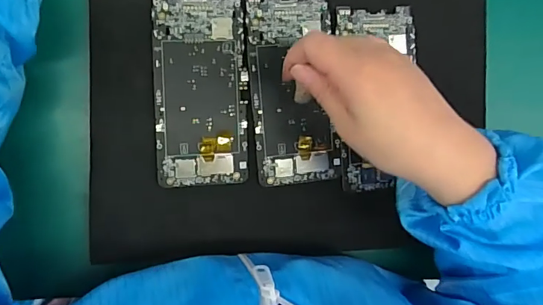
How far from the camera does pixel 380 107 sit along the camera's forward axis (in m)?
0.26

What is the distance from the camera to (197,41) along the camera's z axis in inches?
12.99

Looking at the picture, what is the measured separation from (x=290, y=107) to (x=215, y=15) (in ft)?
0.32

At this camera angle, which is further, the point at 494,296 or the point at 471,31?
the point at 471,31

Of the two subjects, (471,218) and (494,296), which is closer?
(471,218)

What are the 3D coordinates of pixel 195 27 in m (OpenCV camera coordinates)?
(-0.061, -0.100, 0.329)

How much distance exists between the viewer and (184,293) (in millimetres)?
270

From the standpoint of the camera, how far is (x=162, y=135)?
1.086 ft

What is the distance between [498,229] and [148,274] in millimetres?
222

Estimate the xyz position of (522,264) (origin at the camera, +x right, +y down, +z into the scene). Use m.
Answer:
(0.146, 0.064, 0.269)

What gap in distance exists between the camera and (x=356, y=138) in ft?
0.89

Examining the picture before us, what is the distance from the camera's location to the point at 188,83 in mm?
332

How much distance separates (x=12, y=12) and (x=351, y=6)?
25.7 cm

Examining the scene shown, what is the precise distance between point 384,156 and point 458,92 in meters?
0.18

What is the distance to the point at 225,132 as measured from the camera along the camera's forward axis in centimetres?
34.3

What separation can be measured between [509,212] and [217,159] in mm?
201

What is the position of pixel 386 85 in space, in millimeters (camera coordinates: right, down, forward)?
(67, -40, 254)

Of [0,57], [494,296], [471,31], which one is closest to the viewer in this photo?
[0,57]

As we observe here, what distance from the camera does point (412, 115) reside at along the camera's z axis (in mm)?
257

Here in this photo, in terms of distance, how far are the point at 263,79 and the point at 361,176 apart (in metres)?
0.12

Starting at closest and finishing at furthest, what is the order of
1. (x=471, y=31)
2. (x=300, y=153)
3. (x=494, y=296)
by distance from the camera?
(x=494, y=296), (x=300, y=153), (x=471, y=31)

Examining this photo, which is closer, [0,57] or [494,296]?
[0,57]

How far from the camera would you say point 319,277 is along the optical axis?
29.7cm
